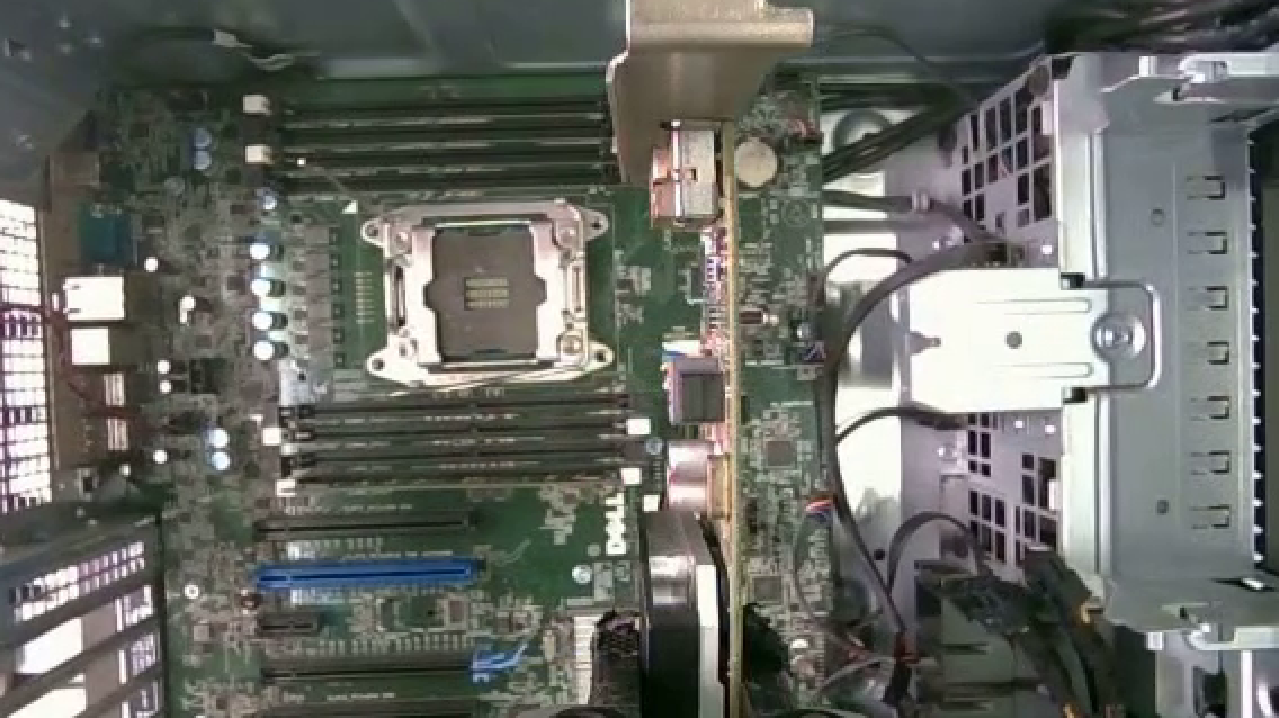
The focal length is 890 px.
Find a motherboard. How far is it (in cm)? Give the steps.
Pixel: (419, 381)
Edge pixels: (122, 463), (814, 422)
Size in the image = √((814 - 122)² + (463 - 422)²) = 693 px
Actual size ≈ 29.1 cm
Depth = focal length × actual size / size in the image = 890 × 29.1 / 693 = 37.4 cm
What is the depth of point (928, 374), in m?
0.301
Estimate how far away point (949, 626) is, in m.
0.312
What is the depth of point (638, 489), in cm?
37.9
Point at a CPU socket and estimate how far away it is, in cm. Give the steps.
Pixel: (485, 280)
Edge pixels: (387, 298), (587, 288)
Size in the image = √((587 - 387)² + (298 - 288)²) = 200 px
Actual size ≈ 8.4 cm
Depth = focal length × actual size / size in the image = 890 × 8.4 / 200 = 37.4 cm
